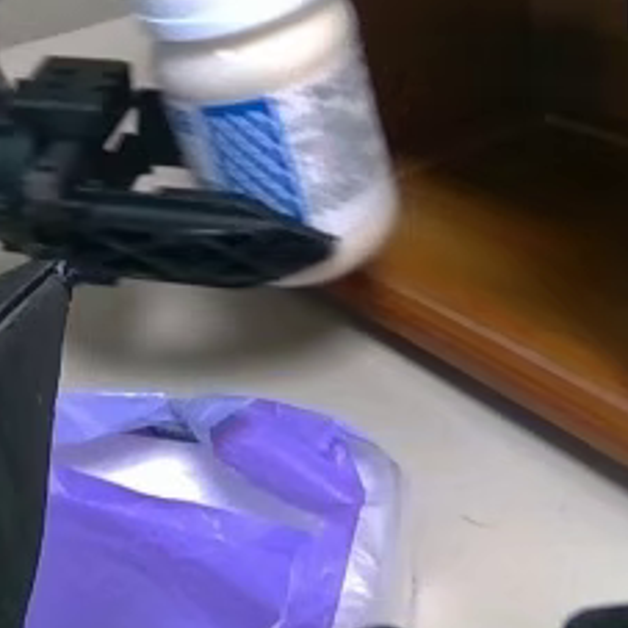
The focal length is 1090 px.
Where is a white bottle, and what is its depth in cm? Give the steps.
Location: (264, 76)
Endpoints: (175, 132), (366, 72)
Apparent span = √((366 - 175)² + (132 - 72)²) = 200 px
Actual span ≈ 5.4 cm
Depth = focal length × actual span / apparent span = 1090 × 5.4 / 200 = 29.4 cm
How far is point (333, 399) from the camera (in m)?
0.33
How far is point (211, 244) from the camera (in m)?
0.29
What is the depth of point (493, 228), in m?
0.39
